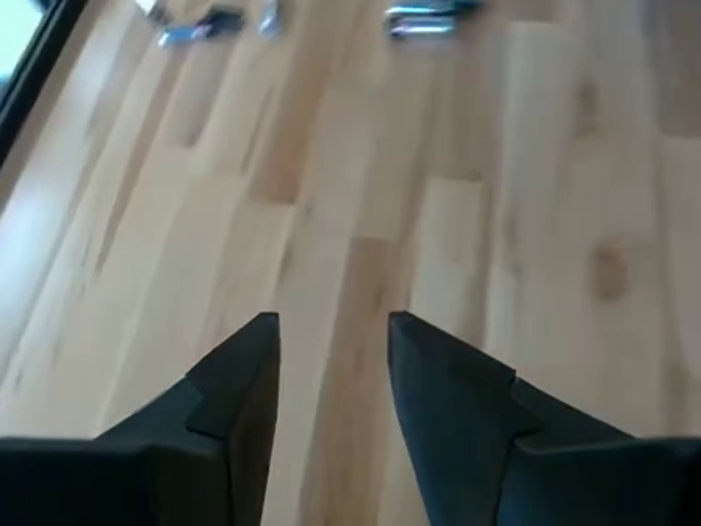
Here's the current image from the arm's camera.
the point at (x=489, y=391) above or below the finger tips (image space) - below
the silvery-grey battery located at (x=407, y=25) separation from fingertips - 35.0 cm
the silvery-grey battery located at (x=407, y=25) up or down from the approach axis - up
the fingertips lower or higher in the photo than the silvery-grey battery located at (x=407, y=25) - lower
